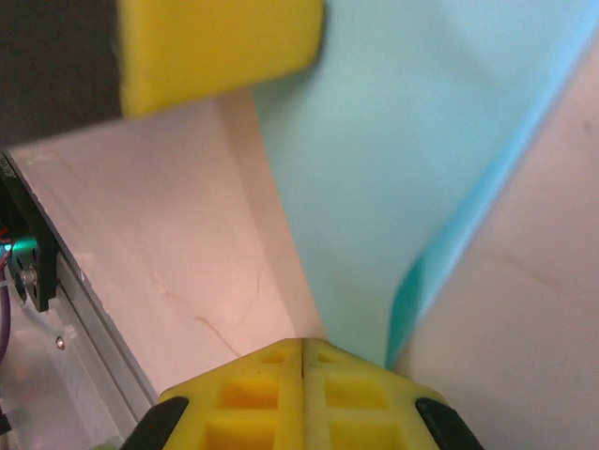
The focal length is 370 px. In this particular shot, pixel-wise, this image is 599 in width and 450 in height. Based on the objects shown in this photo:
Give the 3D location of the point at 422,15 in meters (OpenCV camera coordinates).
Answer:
(0.021, -0.035, 0.062)

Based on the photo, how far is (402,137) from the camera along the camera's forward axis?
0.224ft

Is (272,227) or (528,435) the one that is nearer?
(528,435)

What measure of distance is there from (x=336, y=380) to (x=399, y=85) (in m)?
0.057

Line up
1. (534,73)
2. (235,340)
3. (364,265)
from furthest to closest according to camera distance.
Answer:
(235,340) → (364,265) → (534,73)

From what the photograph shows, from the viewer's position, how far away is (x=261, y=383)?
7.2 centimetres

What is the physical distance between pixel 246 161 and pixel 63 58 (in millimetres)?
51

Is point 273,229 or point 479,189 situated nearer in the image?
point 479,189

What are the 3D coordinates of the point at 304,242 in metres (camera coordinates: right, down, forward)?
(0.001, 0.004, 0.089)

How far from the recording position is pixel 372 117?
0.072 metres

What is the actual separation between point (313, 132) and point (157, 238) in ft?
0.280

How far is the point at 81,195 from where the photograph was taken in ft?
0.616

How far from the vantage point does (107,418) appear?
0.226 metres

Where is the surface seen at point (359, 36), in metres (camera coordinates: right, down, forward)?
(0.011, -0.036, 0.070)

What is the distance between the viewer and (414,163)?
68 millimetres

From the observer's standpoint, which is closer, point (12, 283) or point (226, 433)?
point (226, 433)

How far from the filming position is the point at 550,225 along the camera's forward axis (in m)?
0.055

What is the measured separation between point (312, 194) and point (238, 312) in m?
0.048

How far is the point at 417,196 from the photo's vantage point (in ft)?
0.224

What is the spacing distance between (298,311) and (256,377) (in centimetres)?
2.6

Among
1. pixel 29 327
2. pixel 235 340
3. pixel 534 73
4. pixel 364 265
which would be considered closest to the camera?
pixel 534 73

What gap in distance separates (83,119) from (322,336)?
6.9 centimetres

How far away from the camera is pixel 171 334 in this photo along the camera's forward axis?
0.482ft
